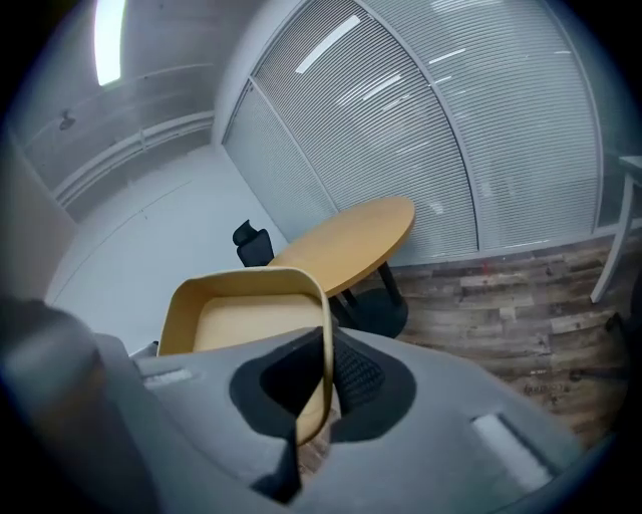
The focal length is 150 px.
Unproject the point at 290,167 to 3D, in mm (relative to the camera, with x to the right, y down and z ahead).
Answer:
(-357, -988, 1534)

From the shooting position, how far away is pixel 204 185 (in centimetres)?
178.9

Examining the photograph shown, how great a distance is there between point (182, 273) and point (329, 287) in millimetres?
2147

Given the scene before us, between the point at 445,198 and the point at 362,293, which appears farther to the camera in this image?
the point at 362,293

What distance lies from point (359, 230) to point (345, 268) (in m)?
0.304

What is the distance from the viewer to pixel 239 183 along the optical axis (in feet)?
6.818

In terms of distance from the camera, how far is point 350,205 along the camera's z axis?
145.3cm

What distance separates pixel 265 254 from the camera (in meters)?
1.550

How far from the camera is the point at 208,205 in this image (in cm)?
181.8

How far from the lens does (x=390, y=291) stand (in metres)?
1.066

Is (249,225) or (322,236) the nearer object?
(322,236)

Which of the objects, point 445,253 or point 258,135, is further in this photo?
point 258,135

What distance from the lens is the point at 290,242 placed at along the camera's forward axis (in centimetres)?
243.6

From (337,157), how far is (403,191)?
2.123 ft

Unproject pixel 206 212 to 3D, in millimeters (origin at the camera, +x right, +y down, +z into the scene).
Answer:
(-1646, -614, 1799)

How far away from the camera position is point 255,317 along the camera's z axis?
146mm

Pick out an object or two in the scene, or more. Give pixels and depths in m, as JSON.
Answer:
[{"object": "table", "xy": [352, 240], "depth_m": 0.685}, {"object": "container", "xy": [246, 317], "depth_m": 0.147}]

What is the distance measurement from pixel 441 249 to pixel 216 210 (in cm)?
277.5
